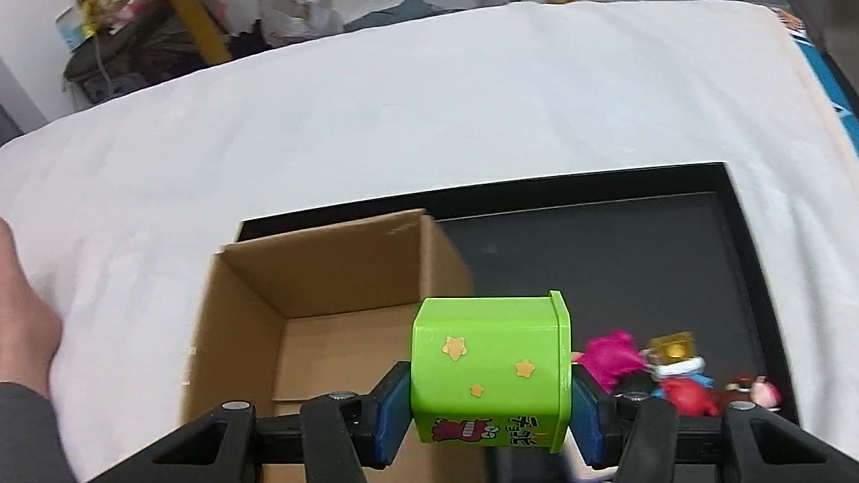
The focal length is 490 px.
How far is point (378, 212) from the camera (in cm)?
38.3
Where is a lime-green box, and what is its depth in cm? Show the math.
Pixel: (489, 361)
Edges: (411, 370), (570, 372)
Span in pixels = sqrt((570 - 411)**2 + (372 - 370)**2) = 159 px
Actual span ~ 4.2 cm
Depth = focal length * actual span / span in pixels = 490 * 4.2 / 159 = 12.9 cm
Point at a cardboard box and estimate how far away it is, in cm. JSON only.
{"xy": [306, 314], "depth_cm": 34.4}
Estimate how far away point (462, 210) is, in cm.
38.5
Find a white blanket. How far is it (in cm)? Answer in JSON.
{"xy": [121, 198], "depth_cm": 53.0}
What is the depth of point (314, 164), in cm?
47.6
